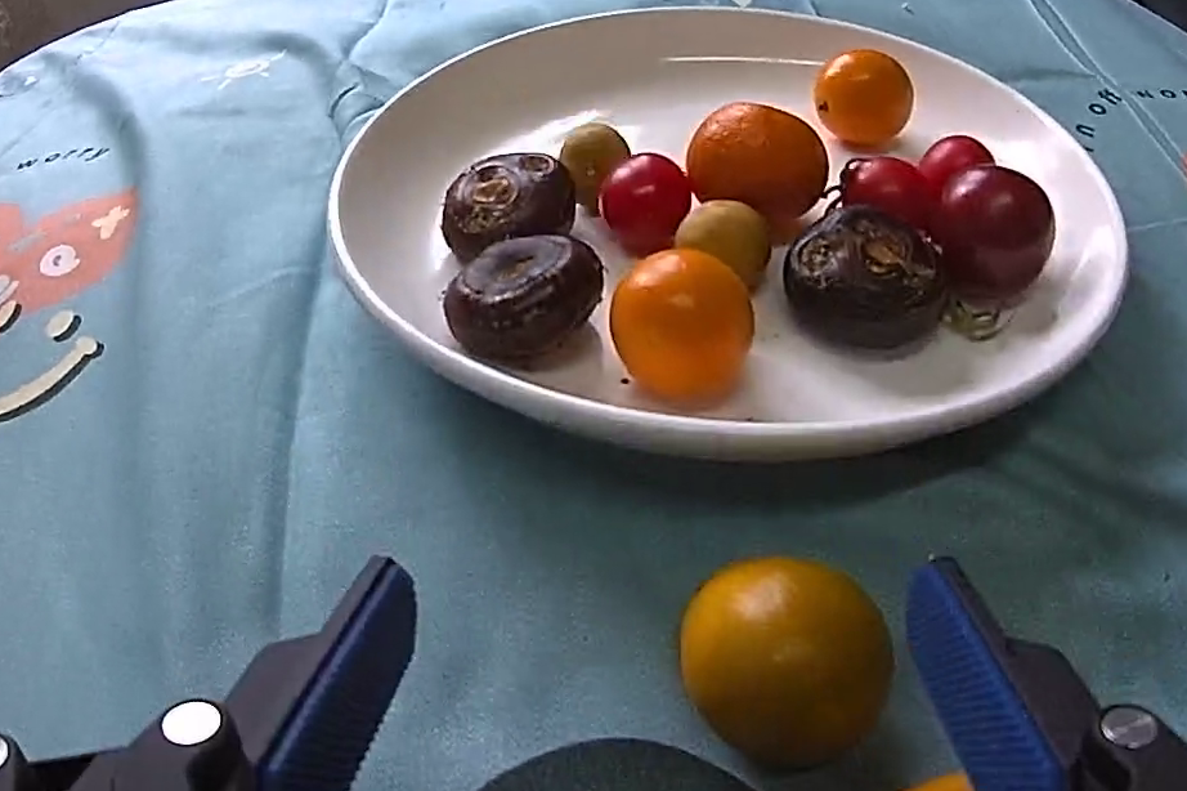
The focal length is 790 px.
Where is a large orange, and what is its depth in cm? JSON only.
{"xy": [761, 157], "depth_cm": 22.9}
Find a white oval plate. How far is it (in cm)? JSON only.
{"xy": [640, 71], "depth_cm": 32.3}
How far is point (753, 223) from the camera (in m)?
0.221
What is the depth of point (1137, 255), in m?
0.245
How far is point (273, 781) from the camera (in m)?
0.066
